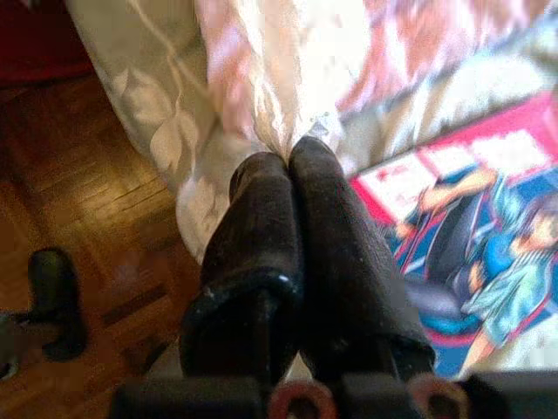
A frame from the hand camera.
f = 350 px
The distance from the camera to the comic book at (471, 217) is 0.229 m.
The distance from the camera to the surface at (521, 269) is 0.232 m.
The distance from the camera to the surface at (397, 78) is 0.210 m.
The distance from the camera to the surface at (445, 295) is 0.224 m.
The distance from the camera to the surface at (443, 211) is 0.227 m.
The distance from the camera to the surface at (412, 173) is 0.226 m.
